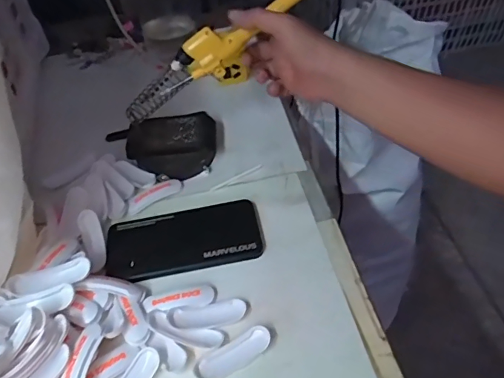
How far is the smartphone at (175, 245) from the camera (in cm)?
47.2
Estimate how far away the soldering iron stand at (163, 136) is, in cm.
52.9
